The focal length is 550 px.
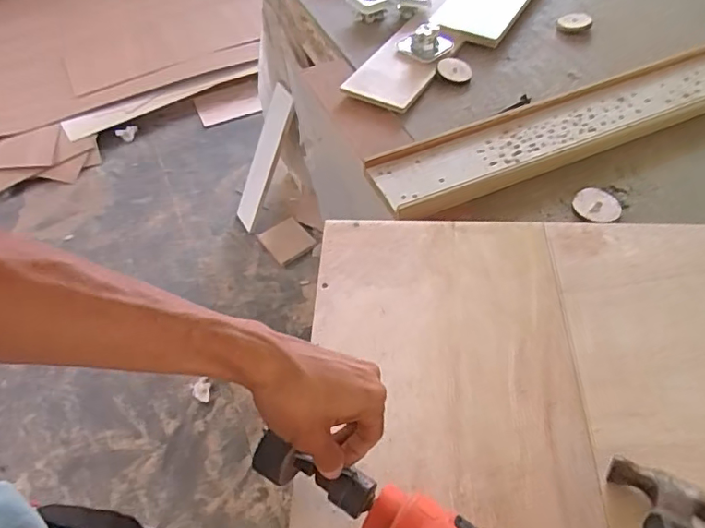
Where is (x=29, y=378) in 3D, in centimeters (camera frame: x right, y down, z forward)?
(-89.1, 31.4, 151.8)

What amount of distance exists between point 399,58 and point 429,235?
1.318 feet

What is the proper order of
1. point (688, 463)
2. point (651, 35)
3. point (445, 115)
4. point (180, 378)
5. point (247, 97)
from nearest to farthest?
point (688, 463) → point (445, 115) → point (651, 35) → point (180, 378) → point (247, 97)

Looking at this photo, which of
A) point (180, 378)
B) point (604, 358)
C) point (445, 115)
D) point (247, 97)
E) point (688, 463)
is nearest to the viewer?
point (688, 463)

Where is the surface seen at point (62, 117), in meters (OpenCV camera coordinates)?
(-1.108, -0.559, 2.104)

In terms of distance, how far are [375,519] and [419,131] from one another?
0.57 m

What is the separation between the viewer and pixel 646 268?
0.61 metres

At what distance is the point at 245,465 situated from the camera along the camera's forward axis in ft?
4.29

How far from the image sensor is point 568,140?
30.38 inches

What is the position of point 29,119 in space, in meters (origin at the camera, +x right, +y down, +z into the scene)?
(-1.224, -0.546, 2.085)

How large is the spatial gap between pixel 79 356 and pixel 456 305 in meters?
0.38

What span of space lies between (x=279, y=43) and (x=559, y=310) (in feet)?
3.67

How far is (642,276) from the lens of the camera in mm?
606

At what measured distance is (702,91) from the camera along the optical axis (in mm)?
814

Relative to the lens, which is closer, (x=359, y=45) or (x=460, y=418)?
(x=460, y=418)

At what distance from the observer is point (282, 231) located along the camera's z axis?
1.73m

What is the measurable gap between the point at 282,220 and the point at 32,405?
0.87 m

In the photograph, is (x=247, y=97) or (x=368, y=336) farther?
(x=247, y=97)

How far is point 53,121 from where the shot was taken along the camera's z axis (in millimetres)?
2081

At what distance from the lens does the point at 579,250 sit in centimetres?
63.5

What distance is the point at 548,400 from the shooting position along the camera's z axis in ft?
1.73

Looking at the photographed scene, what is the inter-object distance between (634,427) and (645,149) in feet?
1.41
